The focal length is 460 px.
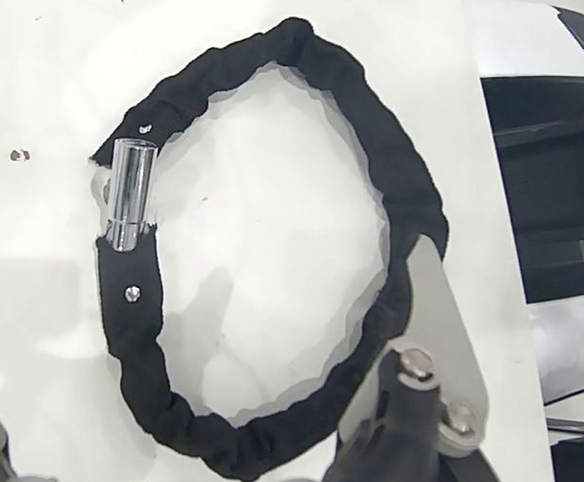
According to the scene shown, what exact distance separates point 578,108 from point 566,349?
13.11 inches

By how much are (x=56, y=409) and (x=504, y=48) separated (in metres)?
0.760

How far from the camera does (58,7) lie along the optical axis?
0.705ft

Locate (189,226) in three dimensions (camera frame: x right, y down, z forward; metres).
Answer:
(-0.051, -0.007, 0.232)

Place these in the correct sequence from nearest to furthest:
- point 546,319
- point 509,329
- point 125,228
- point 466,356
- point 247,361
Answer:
point 466,356, point 125,228, point 247,361, point 509,329, point 546,319

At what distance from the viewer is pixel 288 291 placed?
25.2 centimetres

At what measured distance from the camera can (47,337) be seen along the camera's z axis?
196 millimetres

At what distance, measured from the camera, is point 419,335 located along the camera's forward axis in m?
0.104

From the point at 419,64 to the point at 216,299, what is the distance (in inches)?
7.80

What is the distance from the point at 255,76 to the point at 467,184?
148mm

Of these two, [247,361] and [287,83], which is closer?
[247,361]

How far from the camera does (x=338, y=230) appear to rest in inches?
10.62

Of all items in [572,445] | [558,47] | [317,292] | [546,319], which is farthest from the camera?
[558,47]

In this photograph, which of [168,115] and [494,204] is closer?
[168,115]

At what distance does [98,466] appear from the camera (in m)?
0.200

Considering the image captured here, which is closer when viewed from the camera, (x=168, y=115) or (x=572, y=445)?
(x=168, y=115)

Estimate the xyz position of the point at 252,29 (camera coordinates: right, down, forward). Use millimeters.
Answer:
(-21, -122, 263)

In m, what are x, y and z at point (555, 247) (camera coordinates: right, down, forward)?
(0.360, 0.007, 0.737)

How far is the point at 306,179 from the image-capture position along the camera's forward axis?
0.265 metres

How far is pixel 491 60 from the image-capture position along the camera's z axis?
0.708 m

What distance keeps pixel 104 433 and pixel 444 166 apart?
0.805ft

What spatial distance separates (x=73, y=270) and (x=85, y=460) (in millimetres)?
88

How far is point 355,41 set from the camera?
0.960 ft
